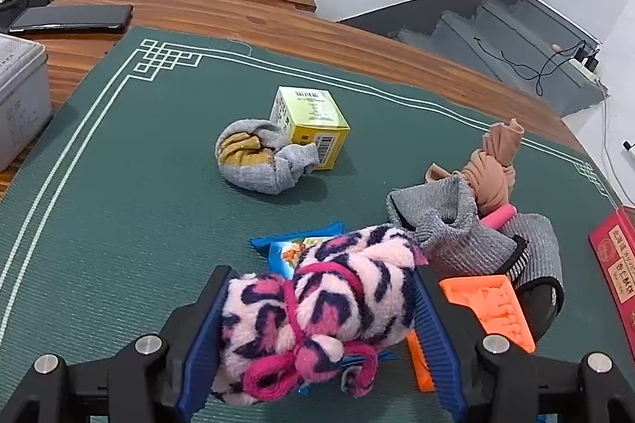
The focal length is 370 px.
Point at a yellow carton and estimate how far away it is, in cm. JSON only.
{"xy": [315, 122], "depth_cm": 26.5}
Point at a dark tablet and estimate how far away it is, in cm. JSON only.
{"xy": [73, 18], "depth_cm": 34.3}
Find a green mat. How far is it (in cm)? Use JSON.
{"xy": [109, 235], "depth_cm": 19.3}
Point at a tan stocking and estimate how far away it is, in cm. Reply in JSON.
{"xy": [491, 169], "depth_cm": 29.9}
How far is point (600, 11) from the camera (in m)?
1.31
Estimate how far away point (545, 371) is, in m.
0.06
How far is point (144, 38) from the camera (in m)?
0.36
